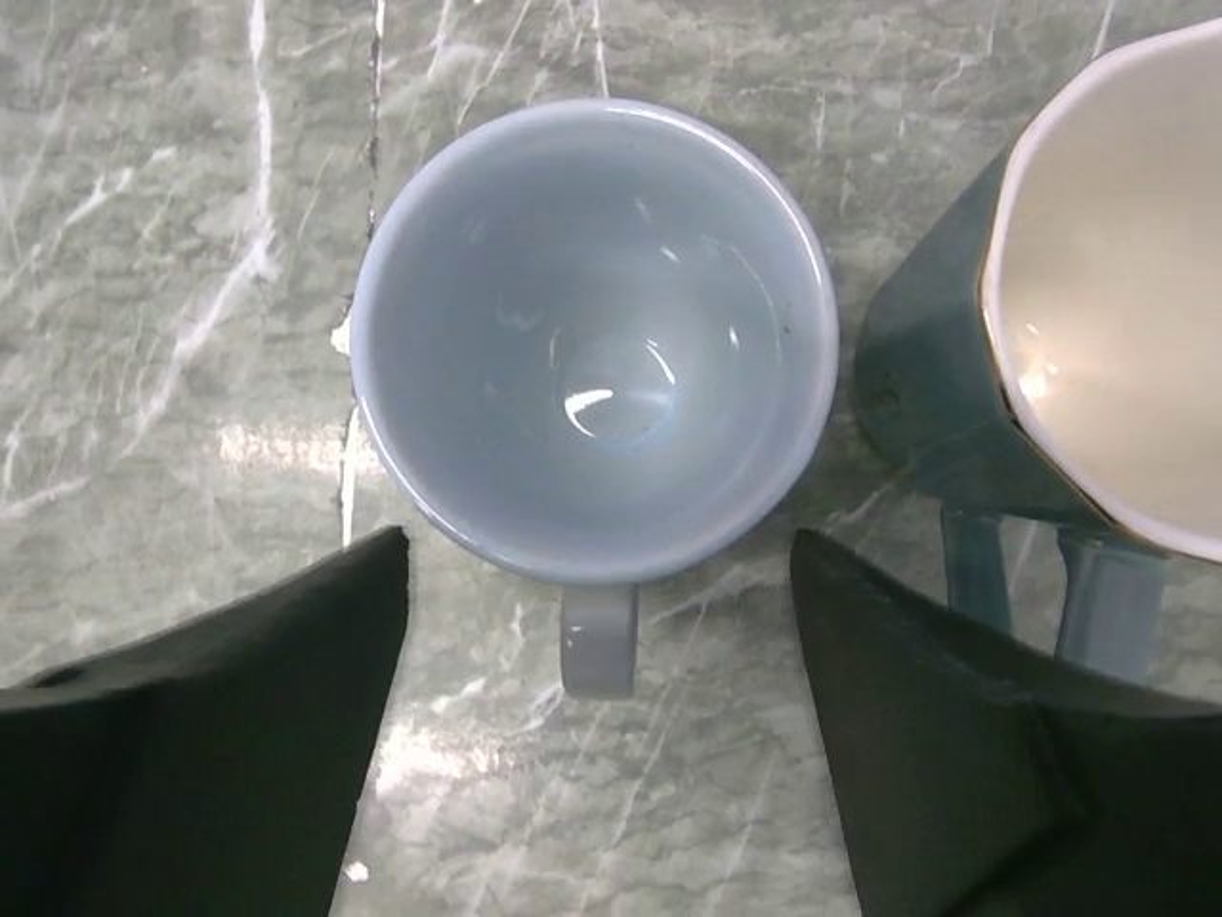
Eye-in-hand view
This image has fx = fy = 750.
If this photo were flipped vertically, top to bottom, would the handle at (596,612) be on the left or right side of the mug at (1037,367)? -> left
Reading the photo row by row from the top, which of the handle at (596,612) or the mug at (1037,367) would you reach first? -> the mug
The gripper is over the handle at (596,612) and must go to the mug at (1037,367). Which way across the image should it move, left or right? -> right
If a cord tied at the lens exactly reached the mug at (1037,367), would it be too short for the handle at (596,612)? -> no
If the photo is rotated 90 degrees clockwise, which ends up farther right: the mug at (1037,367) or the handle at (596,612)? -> the mug
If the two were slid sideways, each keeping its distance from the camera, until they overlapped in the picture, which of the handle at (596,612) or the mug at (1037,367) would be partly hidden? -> the mug
